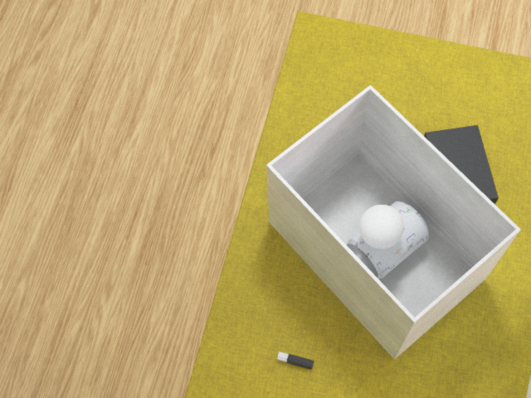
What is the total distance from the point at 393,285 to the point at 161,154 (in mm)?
1224

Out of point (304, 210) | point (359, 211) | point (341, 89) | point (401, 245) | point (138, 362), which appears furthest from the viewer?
point (138, 362)

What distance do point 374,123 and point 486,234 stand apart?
24.0 cm

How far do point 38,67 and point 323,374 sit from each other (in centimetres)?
162.1

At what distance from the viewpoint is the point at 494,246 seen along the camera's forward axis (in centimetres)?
124.6

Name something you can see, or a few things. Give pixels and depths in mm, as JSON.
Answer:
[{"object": "plug", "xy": [295, 360], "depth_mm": 1300}]

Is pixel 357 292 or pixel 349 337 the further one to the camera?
pixel 349 337

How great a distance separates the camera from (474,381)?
1294 millimetres

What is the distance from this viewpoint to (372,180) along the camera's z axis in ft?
4.681

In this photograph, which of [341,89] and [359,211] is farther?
[341,89]

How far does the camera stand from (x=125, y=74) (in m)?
2.545

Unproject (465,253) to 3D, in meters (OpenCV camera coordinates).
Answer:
(0.317, 0.086, 1.344)

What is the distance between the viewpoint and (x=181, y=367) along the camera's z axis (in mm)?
2192

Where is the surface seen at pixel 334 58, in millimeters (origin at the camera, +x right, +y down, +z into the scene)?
(125, -253, 1527)

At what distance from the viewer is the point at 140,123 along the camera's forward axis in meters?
2.478

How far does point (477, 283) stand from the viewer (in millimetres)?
1310

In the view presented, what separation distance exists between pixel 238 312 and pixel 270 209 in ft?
0.561

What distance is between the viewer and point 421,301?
1342 mm
